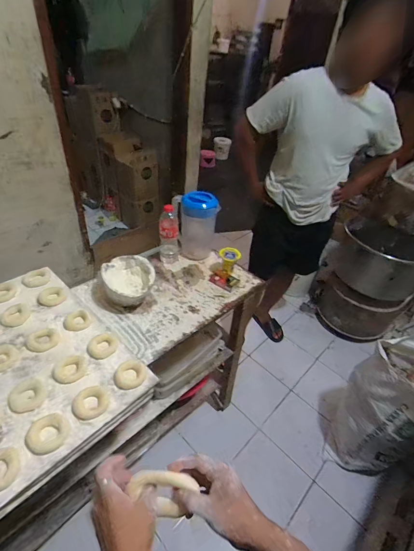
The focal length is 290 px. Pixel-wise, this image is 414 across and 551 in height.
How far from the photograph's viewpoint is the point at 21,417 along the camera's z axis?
594 mm

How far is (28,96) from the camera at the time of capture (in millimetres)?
1339

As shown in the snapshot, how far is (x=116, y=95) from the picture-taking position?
2.372 meters

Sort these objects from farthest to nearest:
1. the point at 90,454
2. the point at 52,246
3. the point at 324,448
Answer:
the point at 52,246 → the point at 324,448 → the point at 90,454

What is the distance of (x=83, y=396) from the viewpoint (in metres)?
0.637

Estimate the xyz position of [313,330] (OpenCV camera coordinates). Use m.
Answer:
(0.703, 0.365, 1.946)

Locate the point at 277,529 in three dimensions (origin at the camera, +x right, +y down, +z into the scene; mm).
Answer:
(84, 304, 353)

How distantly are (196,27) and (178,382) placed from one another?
200.4 cm

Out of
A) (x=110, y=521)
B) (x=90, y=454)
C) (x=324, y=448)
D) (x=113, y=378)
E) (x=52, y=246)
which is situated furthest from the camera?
(x=52, y=246)

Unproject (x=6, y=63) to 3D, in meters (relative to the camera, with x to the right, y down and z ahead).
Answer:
(-0.838, -0.887, 1.232)

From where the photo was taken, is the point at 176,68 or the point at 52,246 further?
the point at 176,68

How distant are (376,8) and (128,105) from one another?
1882 millimetres

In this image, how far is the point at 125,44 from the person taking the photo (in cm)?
211.3

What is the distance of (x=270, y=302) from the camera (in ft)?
6.666

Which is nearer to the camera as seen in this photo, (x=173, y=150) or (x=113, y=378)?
(x=113, y=378)

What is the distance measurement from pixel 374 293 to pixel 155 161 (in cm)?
187.4

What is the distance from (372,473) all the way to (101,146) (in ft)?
9.496

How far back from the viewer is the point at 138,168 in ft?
8.167

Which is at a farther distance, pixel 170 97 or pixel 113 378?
pixel 170 97

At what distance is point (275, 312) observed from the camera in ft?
6.585

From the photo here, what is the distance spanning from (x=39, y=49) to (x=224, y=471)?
167.9 centimetres

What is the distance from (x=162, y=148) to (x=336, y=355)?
6.402 feet

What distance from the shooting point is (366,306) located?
176.3cm
